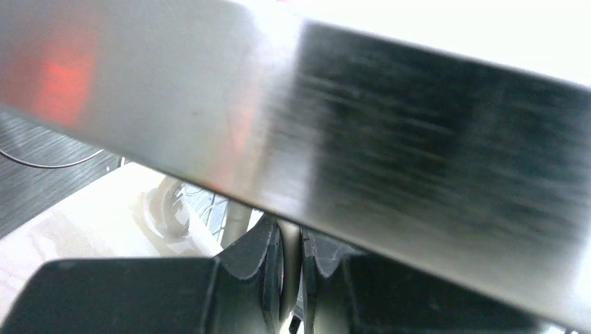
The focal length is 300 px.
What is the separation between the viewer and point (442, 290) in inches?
1.29

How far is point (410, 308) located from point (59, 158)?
0.721 ft

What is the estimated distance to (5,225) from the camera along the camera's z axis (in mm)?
167

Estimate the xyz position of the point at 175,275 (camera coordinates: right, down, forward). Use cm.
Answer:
(-1.3, 1.2, 3.3)

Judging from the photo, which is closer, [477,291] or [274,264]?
[477,291]

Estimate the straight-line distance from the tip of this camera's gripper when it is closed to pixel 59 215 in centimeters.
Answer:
15.7

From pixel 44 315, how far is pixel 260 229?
0.072 m

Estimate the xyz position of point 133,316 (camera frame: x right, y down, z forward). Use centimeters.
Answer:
(-1.6, 1.5, 3.0)

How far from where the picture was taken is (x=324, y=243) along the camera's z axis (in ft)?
0.292

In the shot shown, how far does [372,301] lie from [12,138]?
0.661ft

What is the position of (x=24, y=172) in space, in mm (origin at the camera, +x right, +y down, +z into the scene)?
(-152, 2, 166)

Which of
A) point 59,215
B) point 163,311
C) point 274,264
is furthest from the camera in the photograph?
point 59,215

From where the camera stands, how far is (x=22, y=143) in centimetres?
16.1

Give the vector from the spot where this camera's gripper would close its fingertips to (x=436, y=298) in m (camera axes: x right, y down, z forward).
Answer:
(0.017, -0.004, -0.118)

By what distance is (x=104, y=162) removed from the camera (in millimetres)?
216

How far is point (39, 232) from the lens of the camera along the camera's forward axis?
183 millimetres

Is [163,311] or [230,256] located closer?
[163,311]

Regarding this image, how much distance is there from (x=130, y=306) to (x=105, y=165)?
22.4 centimetres

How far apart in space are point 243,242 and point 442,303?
0.219ft

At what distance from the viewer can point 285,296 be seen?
0.334 ft

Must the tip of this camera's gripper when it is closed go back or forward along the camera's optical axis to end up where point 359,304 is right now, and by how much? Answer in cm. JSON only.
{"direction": "back", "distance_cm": 11.8}

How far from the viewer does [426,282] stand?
0.111 ft

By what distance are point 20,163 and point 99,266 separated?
7.21 inches

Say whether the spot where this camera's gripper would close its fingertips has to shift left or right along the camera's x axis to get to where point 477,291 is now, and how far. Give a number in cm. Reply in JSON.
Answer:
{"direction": "right", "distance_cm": 2.2}

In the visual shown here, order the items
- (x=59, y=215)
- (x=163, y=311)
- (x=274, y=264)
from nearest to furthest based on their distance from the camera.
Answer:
(x=163, y=311) → (x=274, y=264) → (x=59, y=215)

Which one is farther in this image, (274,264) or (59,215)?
(59,215)

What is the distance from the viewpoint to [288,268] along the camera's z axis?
9.9cm
